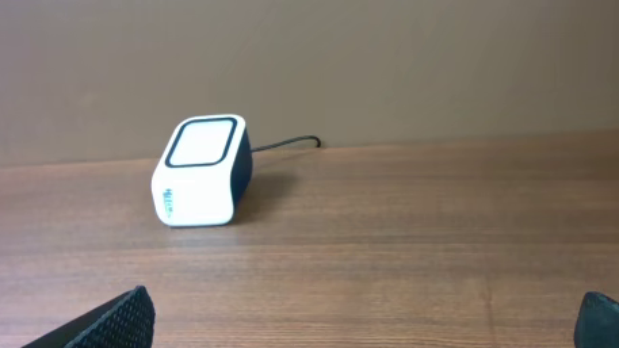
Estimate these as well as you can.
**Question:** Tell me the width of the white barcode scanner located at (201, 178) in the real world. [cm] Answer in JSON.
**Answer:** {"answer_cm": 10.6}

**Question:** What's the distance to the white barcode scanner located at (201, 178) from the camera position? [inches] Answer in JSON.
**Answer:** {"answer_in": 18.3}

